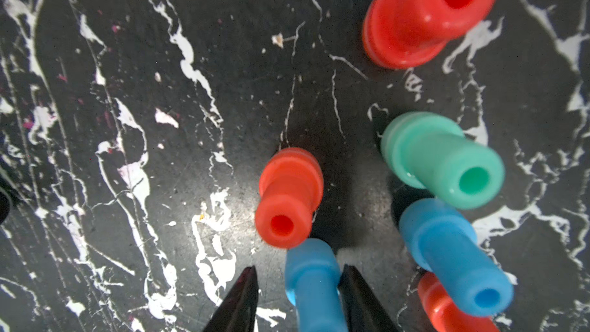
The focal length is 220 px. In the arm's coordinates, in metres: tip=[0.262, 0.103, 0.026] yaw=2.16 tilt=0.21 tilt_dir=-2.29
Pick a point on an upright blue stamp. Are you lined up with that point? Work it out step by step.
Upright blue stamp: pixel (313, 293)
Spot straight below the gripper: (303, 278)
Error right in the image ≈ 0.005 m
Error up in the image ≈ 0.006 m (measured in the arm's xy plane; from this camera angle, the point appears below the landing spot)
Image right, in the arm's axes = (cos(yaw), sin(yaw)) = (cos(2.16), sin(2.16)) = (-0.556, 0.831)
Image up, in the arm's axes = (-sin(yaw), cos(yaw)) = (-0.831, -0.556)
Move = error right × image right + error up × image up = 0.005 × (-0.556, 0.831) + 0.006 × (-0.831, -0.556) = (-0.008, 0.001) m
Target = tip + move = (0.262, 0.103) + (-0.008, 0.001) = (0.254, 0.104) m
Length of the move = √((-0.008)² + 0.001²) = 0.008 m
Lined up (within 0.02 m)? 0.008 < 0.02, so yes
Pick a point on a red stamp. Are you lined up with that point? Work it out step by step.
Red stamp: pixel (288, 199)
Spot straight below the gripper: (303, 278)
Error right in the image ≈ -0.004 m
Error up in the image ≈ 0.045 m
Image right, in the arm's axes = (cos(yaw), sin(yaw)) = (cos(2.16), sin(2.16)) = (-0.556, 0.831)
Image up, in the arm's axes = (-sin(yaw), cos(yaw)) = (-0.831, -0.556)
Move = error right × image right + error up × image up = -0.004 × (-0.556, 0.831) + 0.045 × (-0.831, -0.556) = (-0.035, -0.028) m
Target = tip + move = (0.262, 0.103) + (-0.035, -0.028) = (0.227, 0.075) m
Length of the move = √((-0.035)² + (-0.028)²) = 0.045 m
Lined up (within 0.02 m)? 0.045 ≥ 0.02, so no
